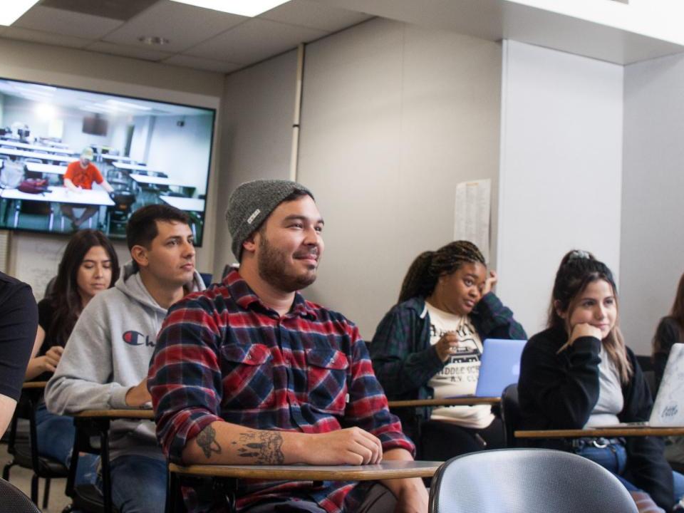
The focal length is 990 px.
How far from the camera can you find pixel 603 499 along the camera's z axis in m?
1.72

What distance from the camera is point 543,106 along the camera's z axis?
521cm

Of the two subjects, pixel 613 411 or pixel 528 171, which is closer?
pixel 613 411

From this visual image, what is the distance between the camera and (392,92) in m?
6.03

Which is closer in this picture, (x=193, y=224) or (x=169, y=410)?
(x=169, y=410)

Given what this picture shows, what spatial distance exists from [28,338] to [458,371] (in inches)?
107

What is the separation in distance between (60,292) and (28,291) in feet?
8.04

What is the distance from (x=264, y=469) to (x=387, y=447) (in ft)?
1.80

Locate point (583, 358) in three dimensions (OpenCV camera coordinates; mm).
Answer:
(704, 300, 2970)

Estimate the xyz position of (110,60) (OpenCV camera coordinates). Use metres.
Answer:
(-1.70, -1.44, 7.19)

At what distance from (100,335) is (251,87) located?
4689 mm

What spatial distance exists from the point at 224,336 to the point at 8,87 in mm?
4971

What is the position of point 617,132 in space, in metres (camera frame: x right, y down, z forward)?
(1.50, -0.68, 5.57)

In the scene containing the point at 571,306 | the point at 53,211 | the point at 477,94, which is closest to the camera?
the point at 571,306

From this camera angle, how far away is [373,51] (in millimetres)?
6188

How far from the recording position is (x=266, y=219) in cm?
238

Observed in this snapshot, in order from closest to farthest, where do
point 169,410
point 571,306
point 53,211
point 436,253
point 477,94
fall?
point 169,410 < point 571,306 < point 436,253 < point 477,94 < point 53,211

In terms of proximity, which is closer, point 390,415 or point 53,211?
point 390,415

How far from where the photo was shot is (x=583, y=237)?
5.35 m

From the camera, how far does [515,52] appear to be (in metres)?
5.11

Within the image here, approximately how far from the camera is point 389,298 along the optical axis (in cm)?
592

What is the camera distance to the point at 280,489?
210cm

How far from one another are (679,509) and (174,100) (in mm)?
5167
